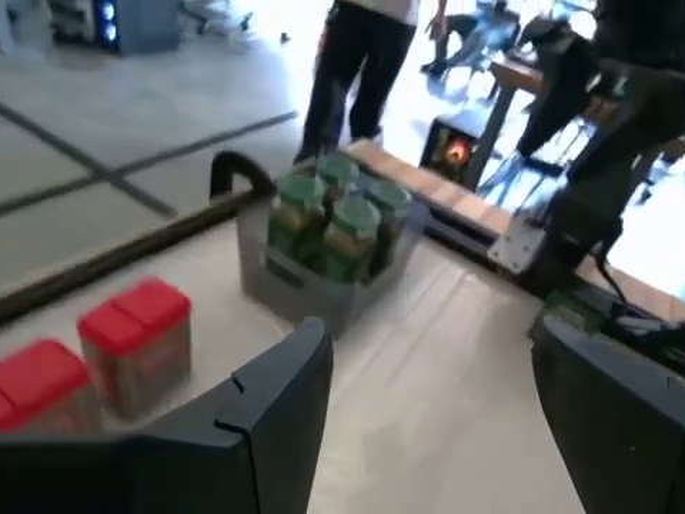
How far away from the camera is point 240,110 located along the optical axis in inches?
109.72

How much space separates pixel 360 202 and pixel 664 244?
2630 millimetres

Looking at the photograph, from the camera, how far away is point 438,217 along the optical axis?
68.0cm

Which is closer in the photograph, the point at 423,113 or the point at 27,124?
the point at 27,124

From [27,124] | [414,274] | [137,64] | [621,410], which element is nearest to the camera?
[621,410]

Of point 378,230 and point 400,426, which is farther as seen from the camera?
point 378,230

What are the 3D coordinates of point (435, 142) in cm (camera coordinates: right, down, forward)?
(43.6, -53.1, 210.8)

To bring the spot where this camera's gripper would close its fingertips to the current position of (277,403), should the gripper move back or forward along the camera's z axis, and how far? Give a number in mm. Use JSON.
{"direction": "back", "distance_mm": 38}

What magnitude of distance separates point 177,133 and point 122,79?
741 mm

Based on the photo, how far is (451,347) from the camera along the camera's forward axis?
0.481 m

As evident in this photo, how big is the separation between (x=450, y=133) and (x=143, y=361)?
6.272ft

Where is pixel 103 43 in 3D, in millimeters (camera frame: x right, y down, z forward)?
(-1521, -1368, 3114)

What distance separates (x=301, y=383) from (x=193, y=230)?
497 mm

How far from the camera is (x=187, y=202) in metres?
1.966

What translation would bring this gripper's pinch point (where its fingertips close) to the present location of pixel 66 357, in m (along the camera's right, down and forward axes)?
(-0.185, 0.040, 0.184)

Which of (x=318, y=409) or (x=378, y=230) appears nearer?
(x=318, y=409)

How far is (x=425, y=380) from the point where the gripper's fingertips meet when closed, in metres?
0.351

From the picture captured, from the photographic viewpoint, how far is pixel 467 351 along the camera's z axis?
0.479m

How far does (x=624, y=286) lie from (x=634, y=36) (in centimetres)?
46.0

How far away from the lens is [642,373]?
7.0 cm

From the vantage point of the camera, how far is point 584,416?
0.077 m

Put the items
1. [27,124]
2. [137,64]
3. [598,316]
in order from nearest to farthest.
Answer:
[598,316]
[27,124]
[137,64]

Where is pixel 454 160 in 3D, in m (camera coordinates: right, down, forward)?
(0.511, -0.436, 2.057)

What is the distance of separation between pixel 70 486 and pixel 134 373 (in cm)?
32.1

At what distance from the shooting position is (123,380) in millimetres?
326

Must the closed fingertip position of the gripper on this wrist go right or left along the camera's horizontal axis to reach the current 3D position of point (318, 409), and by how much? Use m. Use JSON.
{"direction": "left", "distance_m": 0.026}

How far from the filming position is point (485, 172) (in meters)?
2.195
